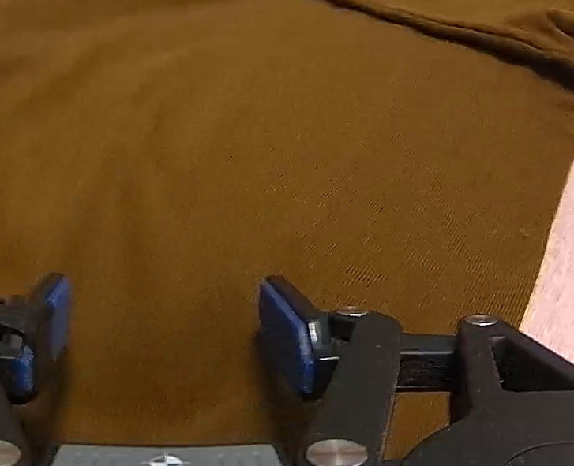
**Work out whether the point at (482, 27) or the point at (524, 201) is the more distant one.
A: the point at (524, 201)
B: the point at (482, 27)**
B: the point at (482, 27)

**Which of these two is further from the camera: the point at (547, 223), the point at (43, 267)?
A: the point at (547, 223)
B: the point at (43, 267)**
A: the point at (547, 223)

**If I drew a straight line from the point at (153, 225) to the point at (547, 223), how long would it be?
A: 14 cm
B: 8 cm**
A: 14 cm

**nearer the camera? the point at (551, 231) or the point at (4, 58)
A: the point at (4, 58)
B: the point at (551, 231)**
B: the point at (551, 231)

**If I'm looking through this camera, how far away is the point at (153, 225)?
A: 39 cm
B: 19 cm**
B: 19 cm

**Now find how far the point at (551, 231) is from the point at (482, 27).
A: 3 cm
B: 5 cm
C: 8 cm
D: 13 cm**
D: 13 cm

